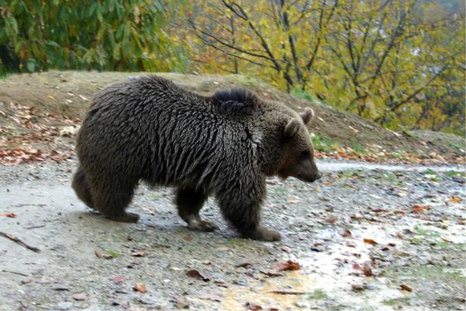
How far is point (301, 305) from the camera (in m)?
5.82
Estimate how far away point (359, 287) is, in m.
6.32
